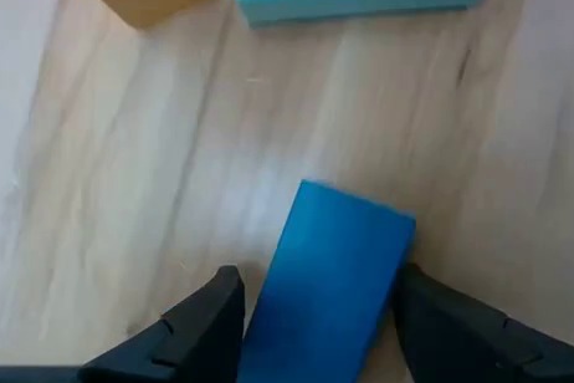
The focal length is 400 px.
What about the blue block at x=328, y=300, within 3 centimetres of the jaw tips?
yes
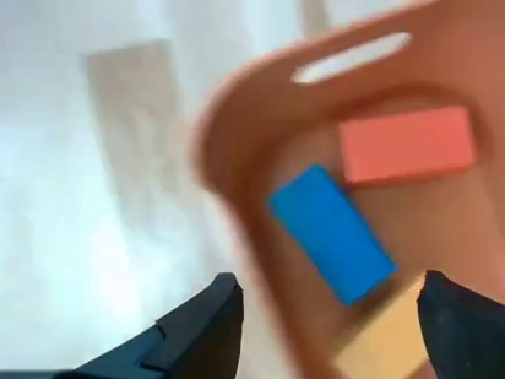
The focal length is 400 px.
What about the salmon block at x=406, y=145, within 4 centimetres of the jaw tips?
no
